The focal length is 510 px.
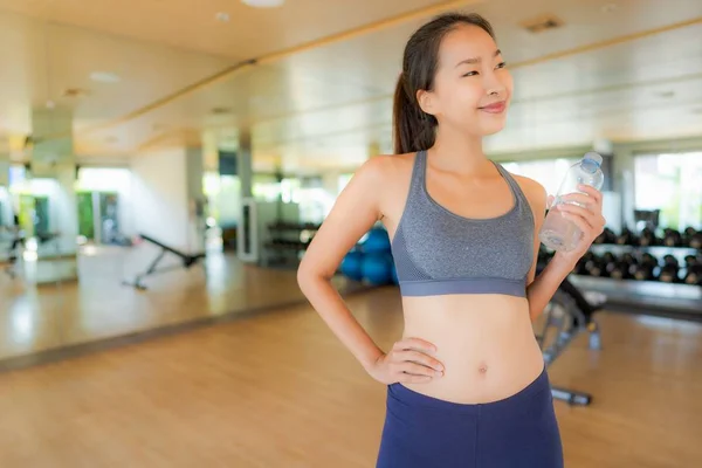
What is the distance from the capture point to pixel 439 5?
362 cm

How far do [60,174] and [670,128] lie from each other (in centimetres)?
744

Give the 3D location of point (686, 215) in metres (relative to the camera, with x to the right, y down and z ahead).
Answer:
(3.96, -0.21, 6.08)

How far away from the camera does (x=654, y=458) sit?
229 centimetres

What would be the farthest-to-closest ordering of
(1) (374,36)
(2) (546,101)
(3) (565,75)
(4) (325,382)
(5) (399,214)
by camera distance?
(2) (546,101) > (3) (565,75) > (1) (374,36) > (4) (325,382) > (5) (399,214)

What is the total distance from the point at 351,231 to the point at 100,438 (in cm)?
234

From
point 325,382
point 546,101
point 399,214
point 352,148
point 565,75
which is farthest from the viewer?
point 352,148

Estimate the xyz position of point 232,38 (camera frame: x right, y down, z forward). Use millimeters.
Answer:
(-980, -1617, 4246)

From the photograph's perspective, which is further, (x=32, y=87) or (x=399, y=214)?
(x=32, y=87)

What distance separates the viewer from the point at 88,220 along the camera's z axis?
4.72m

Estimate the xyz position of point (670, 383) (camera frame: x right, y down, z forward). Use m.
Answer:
(1.99, 0.93, 3.20)

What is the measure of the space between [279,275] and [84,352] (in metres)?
3.53

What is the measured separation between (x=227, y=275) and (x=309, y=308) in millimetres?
2107

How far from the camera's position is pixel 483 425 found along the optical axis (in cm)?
81

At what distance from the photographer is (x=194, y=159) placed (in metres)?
7.21

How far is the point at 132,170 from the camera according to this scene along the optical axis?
25.3 ft

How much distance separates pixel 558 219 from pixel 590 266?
5.37m

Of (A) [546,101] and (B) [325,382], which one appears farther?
(A) [546,101]

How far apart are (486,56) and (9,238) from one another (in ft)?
18.6

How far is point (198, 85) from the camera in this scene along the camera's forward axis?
5.37m

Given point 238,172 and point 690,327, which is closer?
point 690,327

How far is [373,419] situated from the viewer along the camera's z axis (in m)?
2.74

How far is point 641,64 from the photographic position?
4.96 metres
